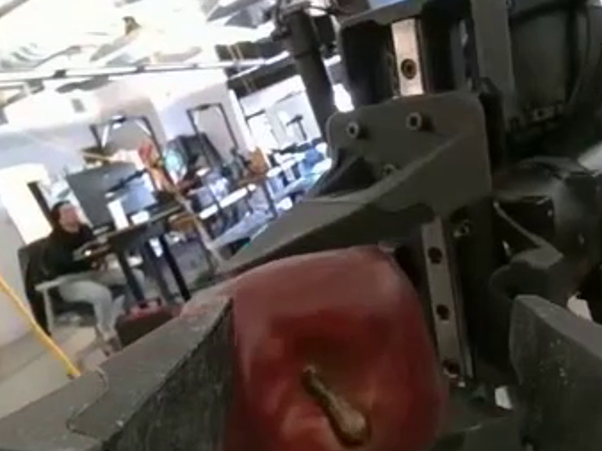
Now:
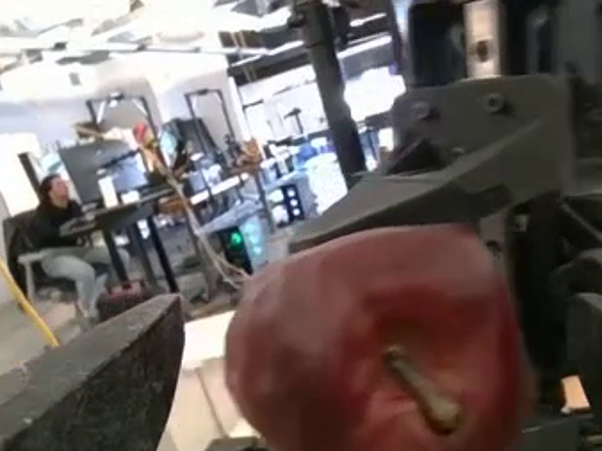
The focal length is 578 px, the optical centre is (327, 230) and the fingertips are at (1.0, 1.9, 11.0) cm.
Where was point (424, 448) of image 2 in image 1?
out of view
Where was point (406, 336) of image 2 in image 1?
[321, 355]
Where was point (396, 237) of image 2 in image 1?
[309, 263]
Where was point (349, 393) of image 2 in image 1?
[265, 412]
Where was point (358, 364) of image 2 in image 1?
[272, 385]
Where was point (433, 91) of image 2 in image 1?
[363, 111]
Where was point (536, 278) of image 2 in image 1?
[478, 282]
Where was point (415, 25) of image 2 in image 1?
[347, 48]
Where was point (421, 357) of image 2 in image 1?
[334, 374]
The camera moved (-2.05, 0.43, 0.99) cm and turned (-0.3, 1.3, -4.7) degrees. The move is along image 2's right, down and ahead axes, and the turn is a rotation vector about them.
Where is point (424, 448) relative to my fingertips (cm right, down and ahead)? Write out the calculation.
Match in image 1: out of view, so can't triangulate
Depth: about 9.8 cm
Right of the camera = (x - centre x) * depth / focal length = (424 - 327) * 9.8 / 578 = 1.6 cm
Down from the camera = (y - centre y) * depth / focal length = (448 - 230) * 9.8 / 578 = 3.7 cm
Offset = (right, down, depth) - fingertips = (1.6, 3.7, 9.8) - (1.0, 1.9, 11.0) = (0.6, 1.8, -1.2) cm
If I closed now, would that point be between the fingertips? maybe
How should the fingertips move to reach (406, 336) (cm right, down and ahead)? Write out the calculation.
Match in image 1: (321, 355)
Lens distortion: small
Without the rotation = (321, 355) rotated by (0.3, -1.3, 4.7) degrees = (298, 350)
Shift in x = 298 - 406 = -108 px
Pixels from centre = 298 - 327 = -29 px
Depth = (focal length * move right - pixels from centre * move ahead) / shift = (578 * (-2.05) - (-29) * 0.99) / (-108) = (-1184.9 - (-28.71)) / (-108) = -1156.19 / (-108) = 10.7 cm
Right of the camera = (x - centre x) * depth / focal length = (406 - 327) * 10.7 / 578 = 1.5 cm
Down from the camera = (y - centre y) * depth / focal length = (336 - 230) * 10.7 / 578 = 2.0 cm
Offset = (right, down, depth) - fingertips = (1.5, 2.0, 10.7) - (1.0, 1.9, 11.0) = (0.5, 0.1, -0.3) cm
If I closed now, would that point be between the fingertips? yes
